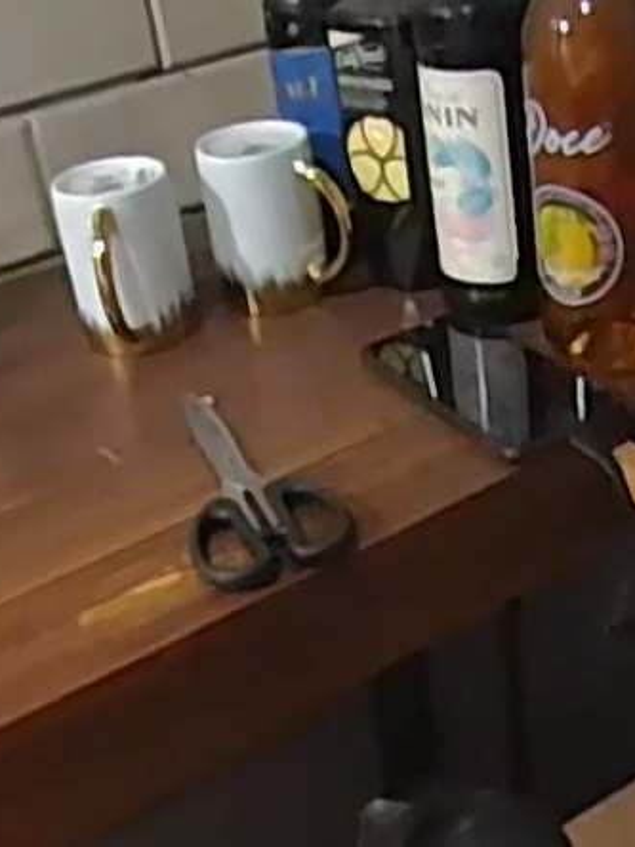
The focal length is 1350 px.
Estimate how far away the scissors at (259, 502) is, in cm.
68.6
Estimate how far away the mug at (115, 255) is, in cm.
81.1
